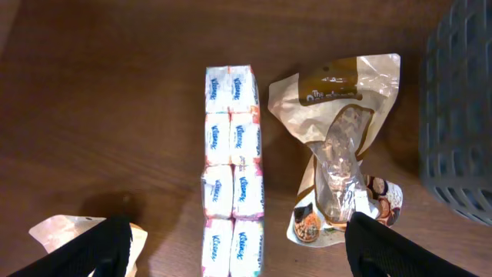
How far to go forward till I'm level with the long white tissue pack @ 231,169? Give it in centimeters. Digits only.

14.7

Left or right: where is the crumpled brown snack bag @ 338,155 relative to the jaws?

right

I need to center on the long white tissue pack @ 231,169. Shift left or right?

left

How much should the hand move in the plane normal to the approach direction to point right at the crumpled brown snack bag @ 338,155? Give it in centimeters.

9.3 to the right, then 5.3 down

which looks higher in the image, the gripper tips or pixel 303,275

the gripper tips

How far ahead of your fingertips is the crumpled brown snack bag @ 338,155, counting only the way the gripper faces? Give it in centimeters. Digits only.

14.8

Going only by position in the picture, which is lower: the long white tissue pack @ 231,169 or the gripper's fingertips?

the gripper's fingertips

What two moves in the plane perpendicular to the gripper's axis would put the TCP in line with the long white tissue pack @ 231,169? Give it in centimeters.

1.5 to the left, then 7.0 down

